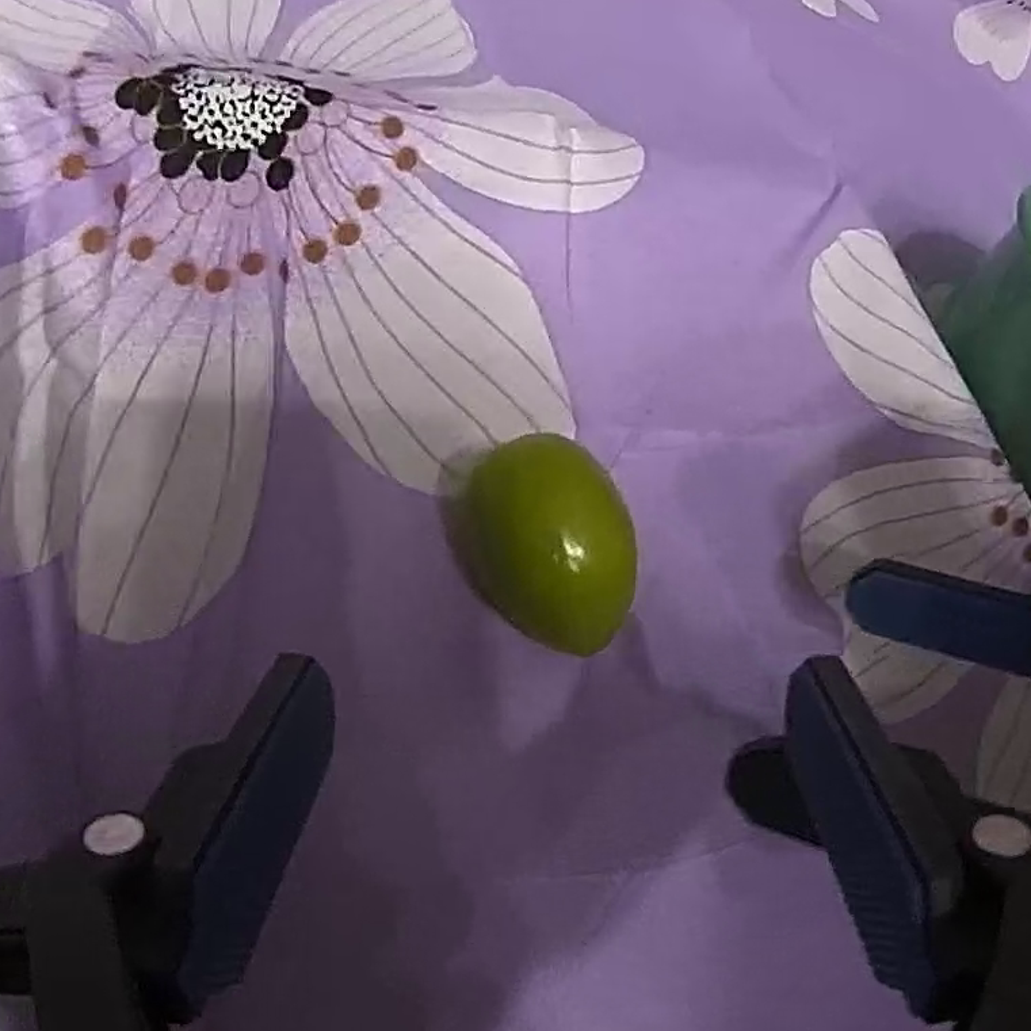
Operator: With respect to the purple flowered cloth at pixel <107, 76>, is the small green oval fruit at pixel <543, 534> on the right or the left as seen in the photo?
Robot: right
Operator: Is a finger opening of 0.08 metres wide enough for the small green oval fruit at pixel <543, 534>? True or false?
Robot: true
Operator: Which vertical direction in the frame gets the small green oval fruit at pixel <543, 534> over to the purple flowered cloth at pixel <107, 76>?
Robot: up
